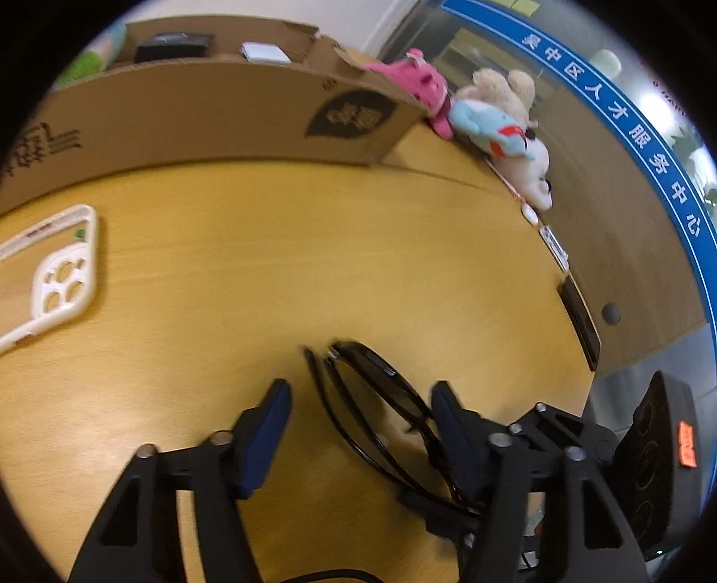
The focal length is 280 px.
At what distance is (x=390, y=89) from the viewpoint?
8.78 inches

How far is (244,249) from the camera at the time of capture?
157 mm

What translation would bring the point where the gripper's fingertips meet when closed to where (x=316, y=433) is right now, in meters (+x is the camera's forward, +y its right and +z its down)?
(0.003, -0.023, 0.030)

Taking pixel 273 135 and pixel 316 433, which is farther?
pixel 273 135

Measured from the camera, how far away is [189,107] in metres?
0.11

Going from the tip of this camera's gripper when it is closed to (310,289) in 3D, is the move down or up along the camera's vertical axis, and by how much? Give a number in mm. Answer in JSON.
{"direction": "up", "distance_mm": 48}

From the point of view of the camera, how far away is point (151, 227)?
0.13 m

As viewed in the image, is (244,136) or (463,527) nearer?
(463,527)

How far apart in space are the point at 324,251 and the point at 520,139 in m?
0.48

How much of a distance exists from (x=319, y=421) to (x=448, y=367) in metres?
0.11

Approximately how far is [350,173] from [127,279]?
20.9cm

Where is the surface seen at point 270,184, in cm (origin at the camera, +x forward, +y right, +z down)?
(18.9, -6.8, -9.6)

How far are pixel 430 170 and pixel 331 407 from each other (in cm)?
33.1

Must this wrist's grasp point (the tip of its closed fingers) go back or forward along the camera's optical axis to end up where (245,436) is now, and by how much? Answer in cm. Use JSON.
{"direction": "back", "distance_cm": 5.5}

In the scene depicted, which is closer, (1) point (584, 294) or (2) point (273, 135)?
(2) point (273, 135)

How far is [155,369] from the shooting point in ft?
0.35

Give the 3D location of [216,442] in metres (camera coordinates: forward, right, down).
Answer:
(0.071, -0.045, 0.042)

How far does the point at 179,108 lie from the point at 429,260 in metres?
0.23

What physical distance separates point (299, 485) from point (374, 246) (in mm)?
173

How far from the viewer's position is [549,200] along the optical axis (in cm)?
48.8

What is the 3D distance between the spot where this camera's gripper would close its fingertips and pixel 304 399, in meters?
0.03

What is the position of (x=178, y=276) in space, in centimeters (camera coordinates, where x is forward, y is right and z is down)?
(12.9, -10.1, -1.9)

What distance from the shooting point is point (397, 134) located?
0.22m

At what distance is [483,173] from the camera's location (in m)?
0.46

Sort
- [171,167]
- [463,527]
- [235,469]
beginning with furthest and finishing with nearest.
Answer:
[171,167] > [463,527] > [235,469]

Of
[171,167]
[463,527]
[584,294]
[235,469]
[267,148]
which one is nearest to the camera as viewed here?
[235,469]

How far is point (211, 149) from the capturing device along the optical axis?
155mm
